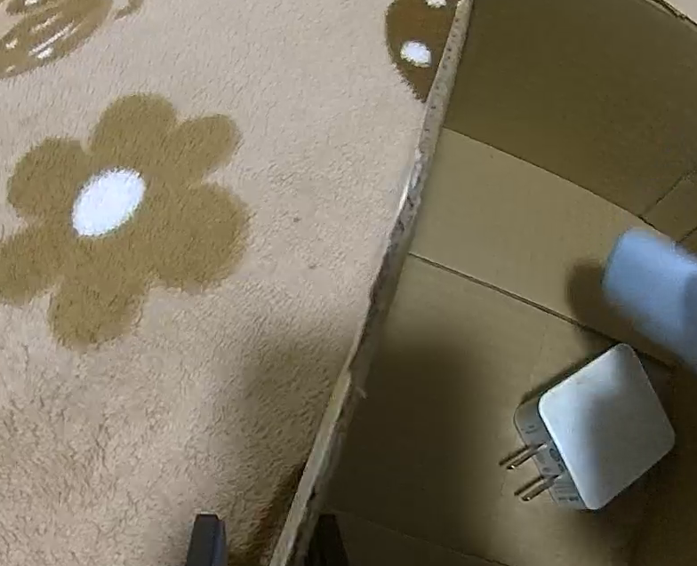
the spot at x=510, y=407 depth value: 19 cm
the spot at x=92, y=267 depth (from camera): 20 cm
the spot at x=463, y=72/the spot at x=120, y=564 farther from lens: the spot at x=463, y=72
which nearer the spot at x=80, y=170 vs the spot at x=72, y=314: the spot at x=72, y=314
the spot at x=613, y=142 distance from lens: 20 cm
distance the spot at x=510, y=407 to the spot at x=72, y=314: 17 cm
